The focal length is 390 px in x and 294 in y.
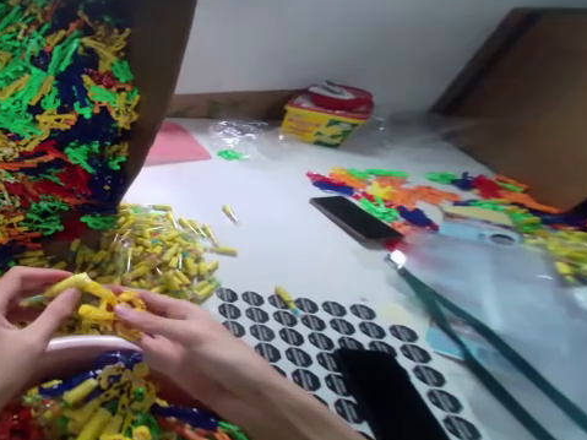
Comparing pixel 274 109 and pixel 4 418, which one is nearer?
pixel 4 418

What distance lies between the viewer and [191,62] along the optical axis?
3.353 ft

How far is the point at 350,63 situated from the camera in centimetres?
119.3

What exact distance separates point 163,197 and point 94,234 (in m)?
0.220

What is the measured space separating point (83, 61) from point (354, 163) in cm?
73.9

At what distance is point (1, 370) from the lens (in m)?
0.207

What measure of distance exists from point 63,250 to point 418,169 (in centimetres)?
91.6

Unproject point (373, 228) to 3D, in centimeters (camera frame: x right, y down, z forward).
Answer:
(13.0, 1.8, 91.9)

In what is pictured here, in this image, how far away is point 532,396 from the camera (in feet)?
2.317

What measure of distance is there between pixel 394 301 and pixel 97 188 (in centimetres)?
51.2

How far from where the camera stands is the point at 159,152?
95.7 cm

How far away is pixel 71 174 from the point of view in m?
0.631

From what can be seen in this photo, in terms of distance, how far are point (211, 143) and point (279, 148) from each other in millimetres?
170

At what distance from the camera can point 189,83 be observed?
3.581ft

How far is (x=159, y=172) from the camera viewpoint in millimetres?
887

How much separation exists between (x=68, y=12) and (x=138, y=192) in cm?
49.6

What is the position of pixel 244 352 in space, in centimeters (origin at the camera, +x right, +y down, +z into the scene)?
(-3.2, 12.4, 30.9)

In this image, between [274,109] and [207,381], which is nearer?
[207,381]

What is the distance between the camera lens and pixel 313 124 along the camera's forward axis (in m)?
1.170

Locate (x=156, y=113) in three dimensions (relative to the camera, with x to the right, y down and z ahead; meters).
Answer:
(-0.181, -0.219, 0.584)
